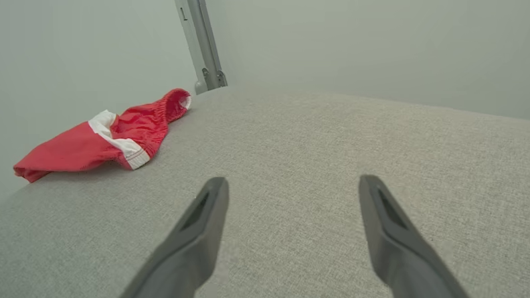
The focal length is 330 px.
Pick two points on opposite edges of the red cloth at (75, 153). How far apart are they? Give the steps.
Physical size ≈ 21.7 cm
Edges: (15, 172), (166, 125)
Apparent size = √((166 − 15)² + (172 − 125)²) = 158 px
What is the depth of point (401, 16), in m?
0.728
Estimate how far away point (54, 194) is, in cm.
40.0
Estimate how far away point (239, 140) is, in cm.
41.5
